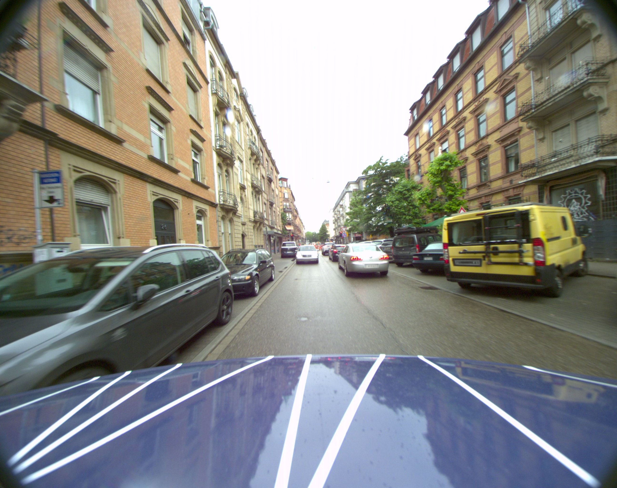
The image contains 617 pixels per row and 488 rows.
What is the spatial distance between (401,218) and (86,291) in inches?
1180

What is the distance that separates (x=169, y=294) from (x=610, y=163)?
17.2 meters

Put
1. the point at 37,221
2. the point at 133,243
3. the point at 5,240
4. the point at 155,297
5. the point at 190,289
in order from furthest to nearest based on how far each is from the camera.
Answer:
the point at 133,243, the point at 37,221, the point at 5,240, the point at 190,289, the point at 155,297

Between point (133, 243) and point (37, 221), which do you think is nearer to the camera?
point (37, 221)

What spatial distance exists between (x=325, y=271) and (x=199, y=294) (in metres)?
9.62

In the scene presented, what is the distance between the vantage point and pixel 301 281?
32.2ft

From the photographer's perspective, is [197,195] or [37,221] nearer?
[37,221]

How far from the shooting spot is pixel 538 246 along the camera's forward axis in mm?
4478

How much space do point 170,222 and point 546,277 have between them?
12239mm

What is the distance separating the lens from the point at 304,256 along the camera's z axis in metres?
16.5

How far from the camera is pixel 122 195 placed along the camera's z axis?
6.75 metres

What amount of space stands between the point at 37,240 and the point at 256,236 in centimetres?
1840

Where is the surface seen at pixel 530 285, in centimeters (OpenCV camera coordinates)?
(470, 83, 461)

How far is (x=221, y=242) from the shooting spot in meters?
13.8

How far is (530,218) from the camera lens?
14.8 ft

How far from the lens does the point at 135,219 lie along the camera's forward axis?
7211mm

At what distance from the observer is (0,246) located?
3961 mm

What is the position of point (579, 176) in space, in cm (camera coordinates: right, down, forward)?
(1394, -358, 1118)

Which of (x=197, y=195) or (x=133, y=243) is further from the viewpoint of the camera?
(x=197, y=195)

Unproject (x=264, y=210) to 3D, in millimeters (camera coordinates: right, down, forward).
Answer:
(-5599, -4431, 26888)

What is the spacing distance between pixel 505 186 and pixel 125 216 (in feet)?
72.2

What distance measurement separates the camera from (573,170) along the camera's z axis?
34.7 ft

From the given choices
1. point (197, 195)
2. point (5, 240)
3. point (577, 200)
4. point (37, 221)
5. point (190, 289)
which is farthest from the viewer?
point (577, 200)
